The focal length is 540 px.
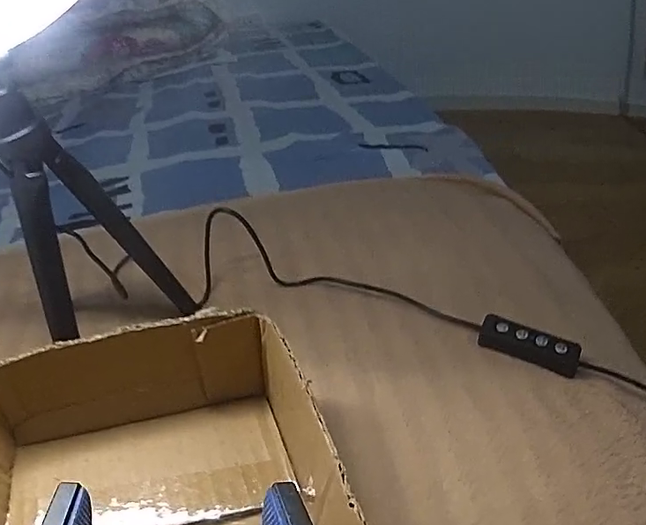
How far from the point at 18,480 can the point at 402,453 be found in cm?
21.4

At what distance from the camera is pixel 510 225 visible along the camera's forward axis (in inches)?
18.63

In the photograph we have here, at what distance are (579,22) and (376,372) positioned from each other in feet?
5.81

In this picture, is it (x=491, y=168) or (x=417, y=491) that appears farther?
(x=491, y=168)

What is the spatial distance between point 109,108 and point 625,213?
1.16 m

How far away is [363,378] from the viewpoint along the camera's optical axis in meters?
0.32

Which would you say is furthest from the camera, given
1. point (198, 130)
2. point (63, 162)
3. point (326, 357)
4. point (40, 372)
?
point (198, 130)

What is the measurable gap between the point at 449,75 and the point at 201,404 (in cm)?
157.0

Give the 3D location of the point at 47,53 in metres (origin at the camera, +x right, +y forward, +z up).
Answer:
(-0.495, 0.898, 0.426)

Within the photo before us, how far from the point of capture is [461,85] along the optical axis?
165.3 centimetres

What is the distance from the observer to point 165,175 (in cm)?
60.4

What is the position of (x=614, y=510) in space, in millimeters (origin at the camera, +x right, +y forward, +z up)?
(167, 243, -119)

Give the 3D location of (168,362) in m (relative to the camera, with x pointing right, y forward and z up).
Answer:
(-0.083, 0.281, -0.053)

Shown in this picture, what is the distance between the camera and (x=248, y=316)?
0.28 meters

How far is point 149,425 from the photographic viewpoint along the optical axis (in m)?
0.29

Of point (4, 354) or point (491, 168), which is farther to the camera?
point (491, 168)

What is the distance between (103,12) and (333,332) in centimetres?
83.9

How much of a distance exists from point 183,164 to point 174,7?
480 mm

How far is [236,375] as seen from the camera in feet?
0.96

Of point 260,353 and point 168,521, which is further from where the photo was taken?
point 260,353

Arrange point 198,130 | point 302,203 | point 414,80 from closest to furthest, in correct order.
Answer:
point 302,203 < point 198,130 < point 414,80

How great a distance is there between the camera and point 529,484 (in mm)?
258

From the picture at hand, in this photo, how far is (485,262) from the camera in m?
0.42
